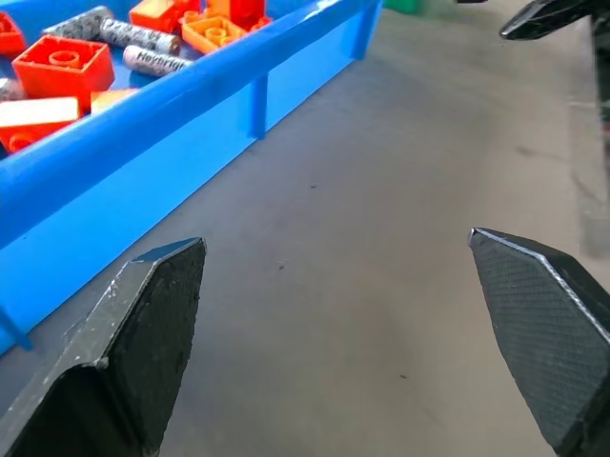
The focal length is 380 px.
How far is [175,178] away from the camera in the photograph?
0.149m

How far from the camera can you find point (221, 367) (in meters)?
0.114

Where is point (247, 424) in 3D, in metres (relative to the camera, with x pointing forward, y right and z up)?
(0.105, -0.016, -0.055)

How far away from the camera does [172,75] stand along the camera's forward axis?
0.393ft

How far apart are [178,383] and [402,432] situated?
0.232ft

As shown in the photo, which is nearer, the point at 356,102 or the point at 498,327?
the point at 498,327

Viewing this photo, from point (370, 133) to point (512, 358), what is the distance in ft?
0.497

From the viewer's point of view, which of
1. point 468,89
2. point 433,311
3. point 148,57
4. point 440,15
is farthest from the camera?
point 440,15

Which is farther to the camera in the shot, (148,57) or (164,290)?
(148,57)

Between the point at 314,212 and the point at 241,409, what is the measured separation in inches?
3.37

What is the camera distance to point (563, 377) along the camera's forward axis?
0.064m

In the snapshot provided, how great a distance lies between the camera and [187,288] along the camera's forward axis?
0.086 m

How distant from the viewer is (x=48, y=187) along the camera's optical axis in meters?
0.087

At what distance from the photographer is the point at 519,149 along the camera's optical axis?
8.62 inches

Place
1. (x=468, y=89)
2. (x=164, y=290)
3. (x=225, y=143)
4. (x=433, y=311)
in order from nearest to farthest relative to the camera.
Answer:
1. (x=164, y=290)
2. (x=433, y=311)
3. (x=225, y=143)
4. (x=468, y=89)

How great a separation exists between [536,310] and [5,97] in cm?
21.9

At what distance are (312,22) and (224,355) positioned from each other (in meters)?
0.149

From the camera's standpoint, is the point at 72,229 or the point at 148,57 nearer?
the point at 72,229

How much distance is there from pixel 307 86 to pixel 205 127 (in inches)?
3.53

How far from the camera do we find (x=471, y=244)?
0.103 m

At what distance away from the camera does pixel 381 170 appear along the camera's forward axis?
189 millimetres

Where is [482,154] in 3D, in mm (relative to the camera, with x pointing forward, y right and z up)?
(210, 99, 43)

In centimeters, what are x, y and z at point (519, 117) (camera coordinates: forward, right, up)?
(24.3, 13.9, 7.4)
